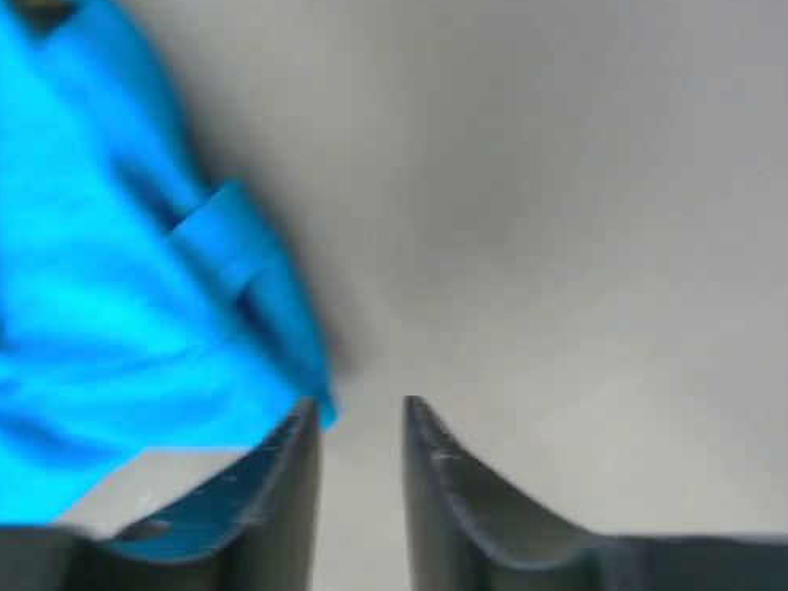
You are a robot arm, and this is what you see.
Q: Can you tell me the distance from the gripper's fingers to the blue cloth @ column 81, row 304?
1) 24.6 centimeters
2) 11.7 centimeters
A: 2
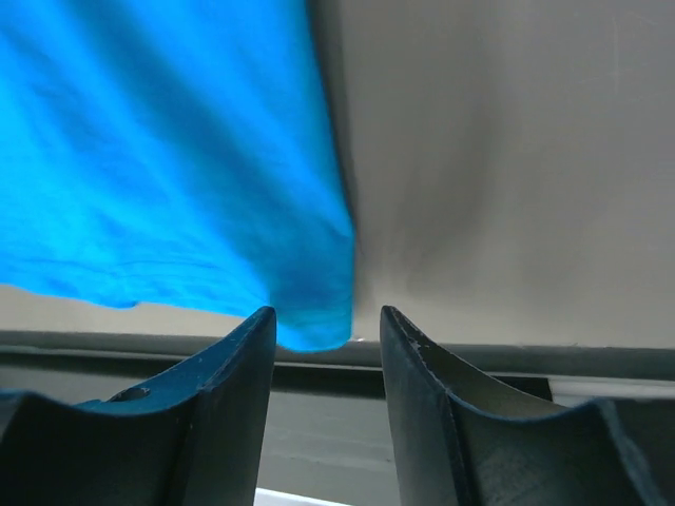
Q: Can you tell me the distance from the gripper's fingers to the blue cloth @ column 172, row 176?
1) 7.2 centimeters
2) 10.3 centimeters
3) 3.5 centimeters
4) 5.1 centimeters
A: 1
